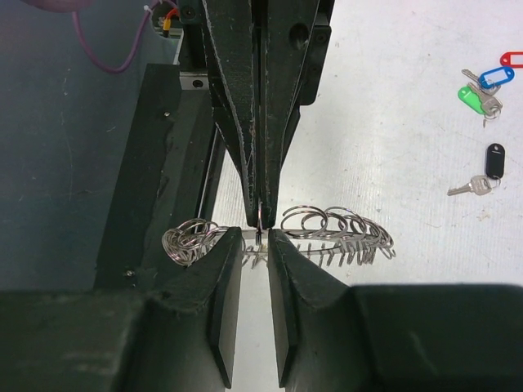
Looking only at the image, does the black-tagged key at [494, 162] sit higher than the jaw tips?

Yes.

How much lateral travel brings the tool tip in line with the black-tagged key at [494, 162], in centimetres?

30.6 cm to the right, more or less.

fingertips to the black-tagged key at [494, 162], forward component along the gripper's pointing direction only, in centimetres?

21.5 cm forward.

